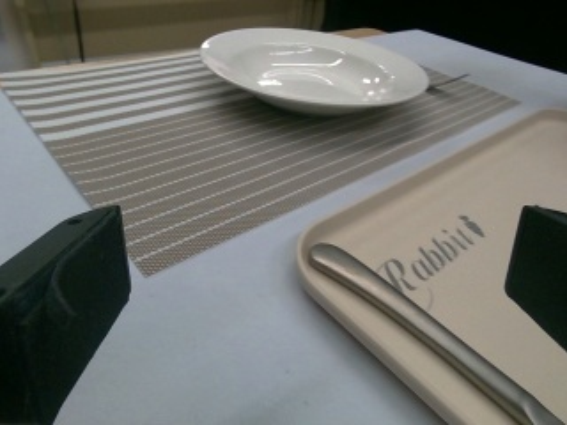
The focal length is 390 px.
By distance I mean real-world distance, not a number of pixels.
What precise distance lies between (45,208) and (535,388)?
0.828 ft

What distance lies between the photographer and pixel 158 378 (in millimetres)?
145

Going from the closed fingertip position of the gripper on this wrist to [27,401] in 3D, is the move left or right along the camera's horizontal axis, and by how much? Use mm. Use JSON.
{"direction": "left", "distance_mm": 47}

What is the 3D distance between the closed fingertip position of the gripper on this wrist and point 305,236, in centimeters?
8.4

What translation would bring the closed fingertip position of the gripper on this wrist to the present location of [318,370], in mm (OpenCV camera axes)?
(6, 62, 43)

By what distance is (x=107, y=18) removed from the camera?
131.9 centimetres

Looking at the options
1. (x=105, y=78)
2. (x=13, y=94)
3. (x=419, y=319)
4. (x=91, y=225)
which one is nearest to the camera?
(x=91, y=225)

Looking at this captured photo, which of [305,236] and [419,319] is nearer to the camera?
[419,319]

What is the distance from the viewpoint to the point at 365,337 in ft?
0.51

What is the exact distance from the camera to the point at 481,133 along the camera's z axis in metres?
0.36

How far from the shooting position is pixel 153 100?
0.34 meters

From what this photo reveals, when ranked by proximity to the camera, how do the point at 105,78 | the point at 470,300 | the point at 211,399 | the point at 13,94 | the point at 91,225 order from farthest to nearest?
the point at 105,78
the point at 13,94
the point at 470,300
the point at 211,399
the point at 91,225

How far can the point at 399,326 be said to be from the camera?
17.1 centimetres

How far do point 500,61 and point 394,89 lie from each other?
1.100 ft

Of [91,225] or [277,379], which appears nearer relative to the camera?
[91,225]

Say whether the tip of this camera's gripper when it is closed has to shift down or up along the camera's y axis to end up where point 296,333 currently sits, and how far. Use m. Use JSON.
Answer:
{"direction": "down", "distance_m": 0.051}

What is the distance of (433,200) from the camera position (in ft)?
0.83

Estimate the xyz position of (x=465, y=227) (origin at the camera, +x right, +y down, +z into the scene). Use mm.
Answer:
(110, 9, 235)

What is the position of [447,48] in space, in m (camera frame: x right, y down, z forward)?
(0.255, -0.255, 0.600)

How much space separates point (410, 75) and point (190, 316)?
12.27 inches

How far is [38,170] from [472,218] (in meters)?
0.27

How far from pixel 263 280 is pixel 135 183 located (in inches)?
4.27

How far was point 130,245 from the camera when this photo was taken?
196mm

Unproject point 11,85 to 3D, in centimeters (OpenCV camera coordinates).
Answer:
(-23.7, -11.1, 32.8)

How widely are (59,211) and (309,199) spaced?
14.5cm

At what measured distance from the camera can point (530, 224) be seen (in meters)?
0.09

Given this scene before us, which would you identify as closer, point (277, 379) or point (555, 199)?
point (277, 379)
